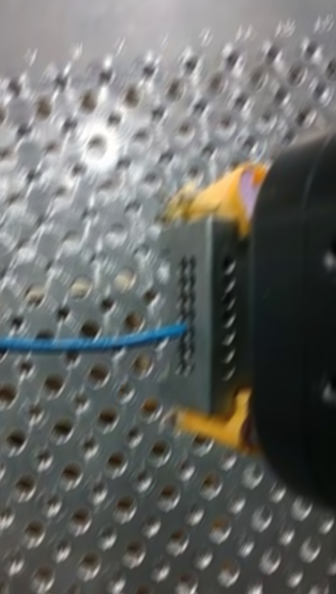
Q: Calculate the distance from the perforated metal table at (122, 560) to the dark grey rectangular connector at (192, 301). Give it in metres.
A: 0.162
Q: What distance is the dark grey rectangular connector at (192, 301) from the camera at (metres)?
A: 0.123
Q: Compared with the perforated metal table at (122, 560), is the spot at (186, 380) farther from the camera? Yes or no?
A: no
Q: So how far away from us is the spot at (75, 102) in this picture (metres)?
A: 0.243
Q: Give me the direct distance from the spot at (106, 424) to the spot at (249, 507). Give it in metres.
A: 0.076
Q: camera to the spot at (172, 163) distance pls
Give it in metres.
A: 0.249
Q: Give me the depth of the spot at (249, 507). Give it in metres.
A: 0.244
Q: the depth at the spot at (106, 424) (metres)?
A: 0.240
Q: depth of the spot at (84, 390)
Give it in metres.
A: 0.235
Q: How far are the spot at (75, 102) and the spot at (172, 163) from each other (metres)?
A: 0.050
